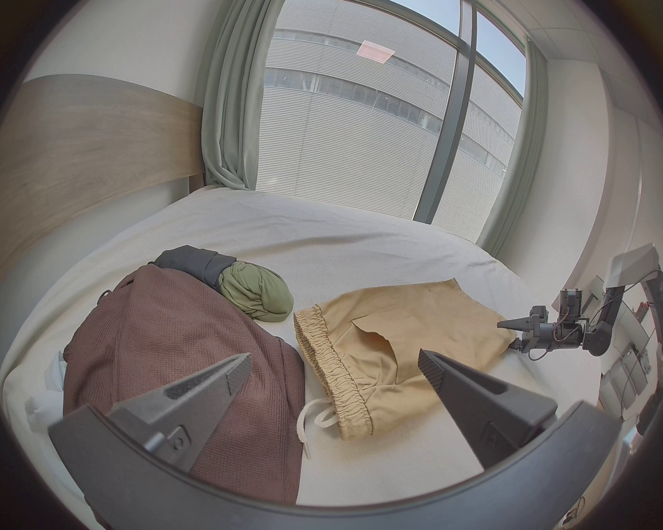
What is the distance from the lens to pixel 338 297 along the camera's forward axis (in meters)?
0.24

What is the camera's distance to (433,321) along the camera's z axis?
307 mm

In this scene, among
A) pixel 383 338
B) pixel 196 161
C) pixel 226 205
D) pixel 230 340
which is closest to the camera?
pixel 230 340

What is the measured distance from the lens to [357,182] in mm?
1195

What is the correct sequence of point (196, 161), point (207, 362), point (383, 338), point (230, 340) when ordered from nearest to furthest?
point (207, 362) → point (230, 340) → point (383, 338) → point (196, 161)

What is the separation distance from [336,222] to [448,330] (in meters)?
0.58

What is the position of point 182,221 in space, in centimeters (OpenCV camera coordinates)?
(-47.3, -13.9, 45.4)

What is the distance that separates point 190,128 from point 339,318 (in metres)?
1.11

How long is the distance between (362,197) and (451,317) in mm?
1118

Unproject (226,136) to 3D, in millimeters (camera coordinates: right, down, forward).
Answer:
(-563, -693, 743)

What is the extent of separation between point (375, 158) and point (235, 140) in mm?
902

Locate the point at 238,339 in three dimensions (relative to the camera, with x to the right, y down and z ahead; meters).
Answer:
(-0.109, 0.087, 0.186)

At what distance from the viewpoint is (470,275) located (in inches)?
22.69

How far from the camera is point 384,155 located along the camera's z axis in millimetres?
1124

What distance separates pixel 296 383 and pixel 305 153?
1214mm

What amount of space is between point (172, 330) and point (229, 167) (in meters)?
1.04

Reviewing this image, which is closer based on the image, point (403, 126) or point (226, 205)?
point (226, 205)

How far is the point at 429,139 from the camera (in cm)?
109.5

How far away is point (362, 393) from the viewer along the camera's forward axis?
0.15 metres

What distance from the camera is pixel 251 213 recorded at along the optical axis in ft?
2.06

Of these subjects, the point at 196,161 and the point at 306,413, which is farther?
the point at 196,161

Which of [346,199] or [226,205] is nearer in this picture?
[226,205]

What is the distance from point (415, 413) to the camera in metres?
0.14
